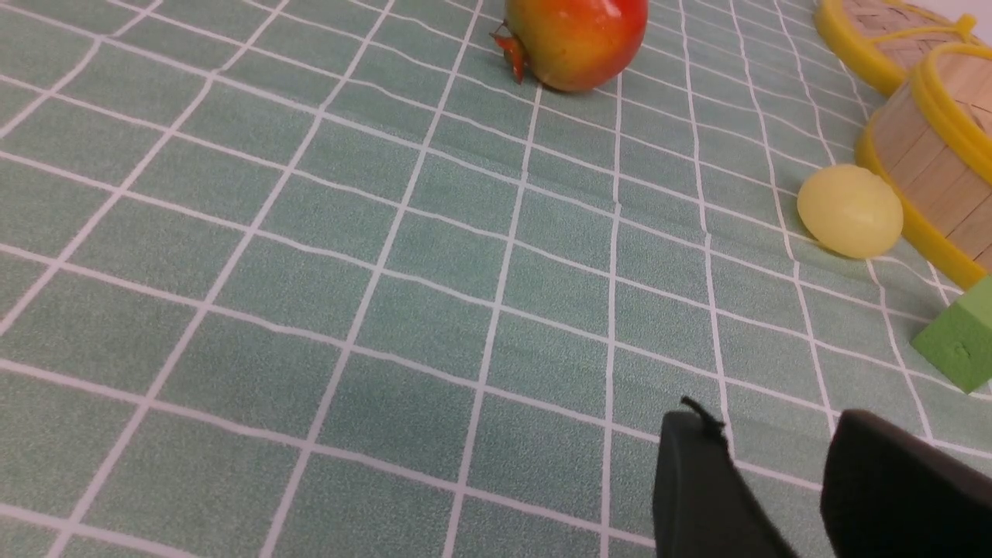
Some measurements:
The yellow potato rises 0.033m from the table.
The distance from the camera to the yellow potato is 0.352m.
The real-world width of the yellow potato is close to 0.053m.
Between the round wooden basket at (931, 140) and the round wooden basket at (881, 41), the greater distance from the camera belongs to the round wooden basket at (881, 41).
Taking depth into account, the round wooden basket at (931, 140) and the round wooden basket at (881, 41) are 0.218m apart.
